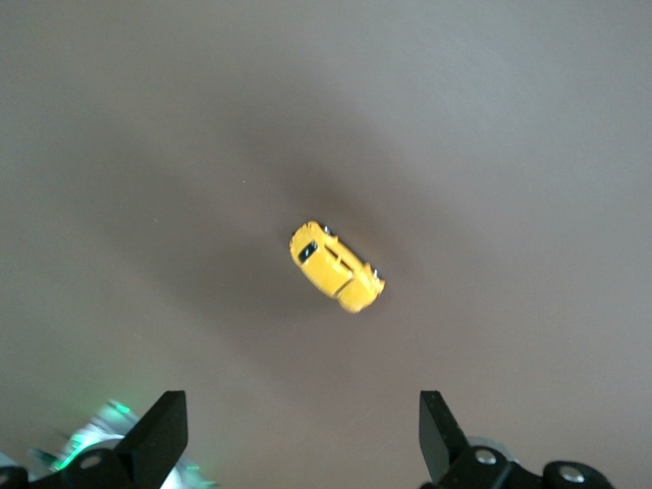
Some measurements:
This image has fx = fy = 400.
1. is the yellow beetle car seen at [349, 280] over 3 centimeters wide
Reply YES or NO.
YES.
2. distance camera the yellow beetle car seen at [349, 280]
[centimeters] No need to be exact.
39 centimeters.
